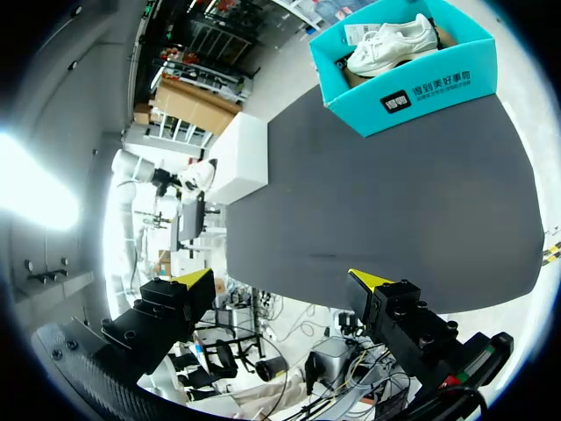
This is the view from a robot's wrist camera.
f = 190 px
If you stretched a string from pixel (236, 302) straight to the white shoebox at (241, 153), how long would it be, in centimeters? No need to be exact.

The direct distance between pixel (236, 302) and the white shoebox at (241, 153) works out to 206 centimeters.

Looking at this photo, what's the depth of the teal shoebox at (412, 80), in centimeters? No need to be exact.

In this image, the depth of the teal shoebox at (412, 80) is roughly 20 centimeters.

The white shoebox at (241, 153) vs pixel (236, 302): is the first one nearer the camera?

Yep.

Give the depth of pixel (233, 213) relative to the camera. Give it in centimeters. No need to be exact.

Pixel (233, 213) is at a depth of 92 centimeters.

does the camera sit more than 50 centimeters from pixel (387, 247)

Nope.

